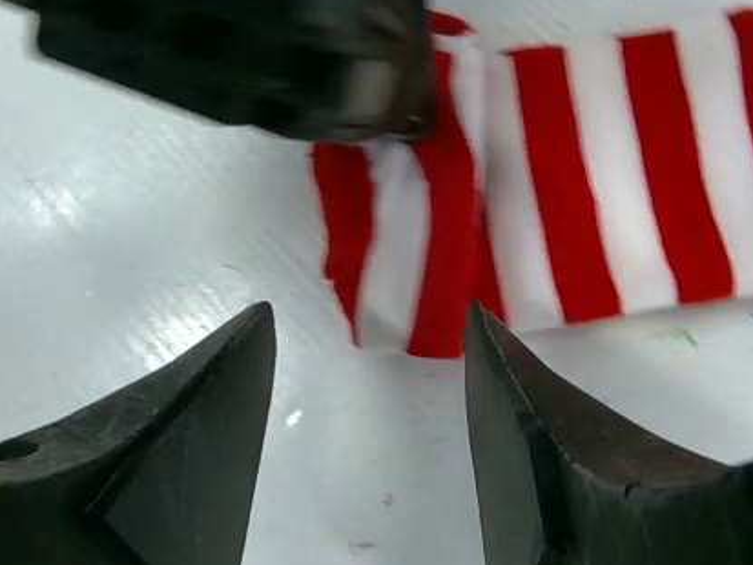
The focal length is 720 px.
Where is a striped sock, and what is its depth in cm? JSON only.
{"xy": [651, 168], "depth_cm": 20.4}
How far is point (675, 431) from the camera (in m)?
0.197
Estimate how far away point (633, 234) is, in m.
0.204
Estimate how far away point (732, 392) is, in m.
0.197
